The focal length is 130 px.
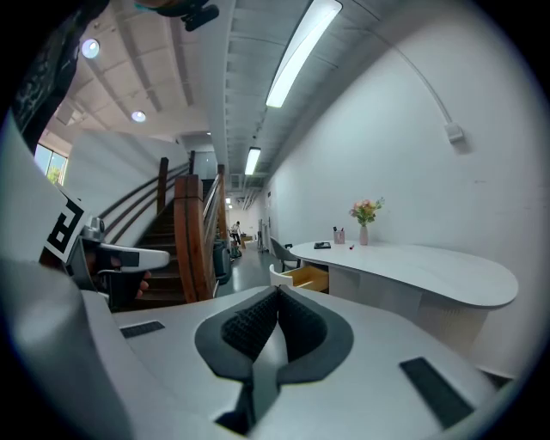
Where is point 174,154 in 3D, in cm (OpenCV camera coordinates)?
(-307.7, -196.1, 303.5)

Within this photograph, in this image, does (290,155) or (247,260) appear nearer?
(290,155)

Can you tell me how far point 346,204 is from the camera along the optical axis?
1142 mm

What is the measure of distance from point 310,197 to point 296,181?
0.546 m

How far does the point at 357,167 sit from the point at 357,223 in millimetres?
488

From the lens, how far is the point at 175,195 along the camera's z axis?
70.3cm

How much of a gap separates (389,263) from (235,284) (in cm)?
217.9

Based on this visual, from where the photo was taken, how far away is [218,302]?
7.5 centimetres

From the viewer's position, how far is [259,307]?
79 mm

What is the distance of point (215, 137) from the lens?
1.896 metres

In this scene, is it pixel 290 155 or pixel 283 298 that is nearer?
pixel 283 298

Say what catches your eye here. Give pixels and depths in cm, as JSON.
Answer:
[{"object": "drawer", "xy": [302, 276], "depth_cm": 88.1}]

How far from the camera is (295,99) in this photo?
146.1 centimetres

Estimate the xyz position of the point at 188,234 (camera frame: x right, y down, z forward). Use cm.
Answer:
(-55.8, 9.1, 72.6)

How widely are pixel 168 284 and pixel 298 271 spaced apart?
1.849 m

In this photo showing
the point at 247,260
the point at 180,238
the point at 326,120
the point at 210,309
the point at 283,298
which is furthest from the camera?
the point at 247,260

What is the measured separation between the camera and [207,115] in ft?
4.472

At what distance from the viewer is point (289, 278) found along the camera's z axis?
591 mm
